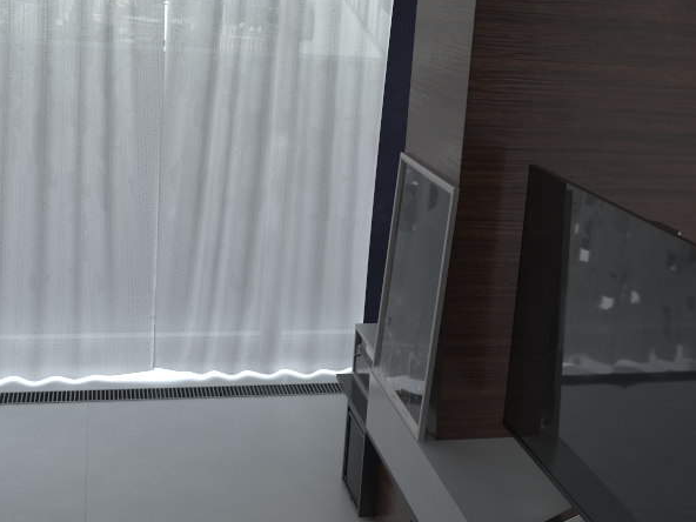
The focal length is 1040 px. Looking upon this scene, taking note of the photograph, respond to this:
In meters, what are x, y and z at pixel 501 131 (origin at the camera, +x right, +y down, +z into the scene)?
(0.40, -0.34, 2.66)

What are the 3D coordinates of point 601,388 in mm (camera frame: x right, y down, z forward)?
(544, 271, 2258)

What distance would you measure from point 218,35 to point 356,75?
1.98 ft

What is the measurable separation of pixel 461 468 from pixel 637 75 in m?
1.12

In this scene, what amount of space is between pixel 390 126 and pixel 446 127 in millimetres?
1573

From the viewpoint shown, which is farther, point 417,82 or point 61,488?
point 61,488

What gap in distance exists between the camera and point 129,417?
4.05m

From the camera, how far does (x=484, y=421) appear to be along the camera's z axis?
289 centimetres

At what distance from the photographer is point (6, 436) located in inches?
151

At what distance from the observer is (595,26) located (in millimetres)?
2638

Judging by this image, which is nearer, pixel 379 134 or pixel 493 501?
pixel 493 501

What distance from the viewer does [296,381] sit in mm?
4502

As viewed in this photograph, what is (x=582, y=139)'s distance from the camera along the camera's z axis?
2722mm

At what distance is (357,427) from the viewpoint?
3.48m

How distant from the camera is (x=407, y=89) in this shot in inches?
170

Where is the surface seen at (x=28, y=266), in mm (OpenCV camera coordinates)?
(-1267, 17, 4183)

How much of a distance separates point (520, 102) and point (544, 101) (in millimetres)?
69

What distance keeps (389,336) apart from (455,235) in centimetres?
57

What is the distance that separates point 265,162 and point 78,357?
1.09m

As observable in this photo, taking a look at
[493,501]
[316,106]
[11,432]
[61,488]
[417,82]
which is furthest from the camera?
[316,106]

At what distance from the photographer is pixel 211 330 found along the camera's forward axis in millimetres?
4415

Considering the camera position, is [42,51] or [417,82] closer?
[417,82]

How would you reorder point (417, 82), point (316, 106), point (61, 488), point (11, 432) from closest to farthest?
point (417, 82)
point (61, 488)
point (11, 432)
point (316, 106)
